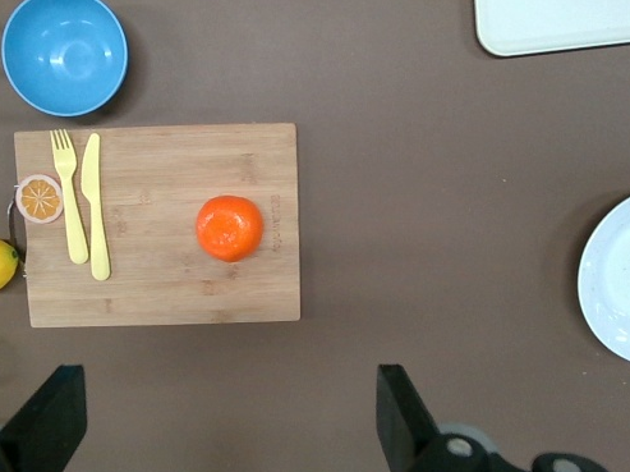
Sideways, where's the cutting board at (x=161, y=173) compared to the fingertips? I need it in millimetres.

109mm left, approximately.

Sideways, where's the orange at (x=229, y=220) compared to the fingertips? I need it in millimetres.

26mm left, approximately.

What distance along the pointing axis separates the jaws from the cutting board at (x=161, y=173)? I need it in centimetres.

Looks like 42cm.

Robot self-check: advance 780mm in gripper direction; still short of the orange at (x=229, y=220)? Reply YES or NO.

NO.

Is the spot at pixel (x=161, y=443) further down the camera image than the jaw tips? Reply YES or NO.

YES.

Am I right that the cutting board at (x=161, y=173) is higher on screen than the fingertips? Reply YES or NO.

YES.

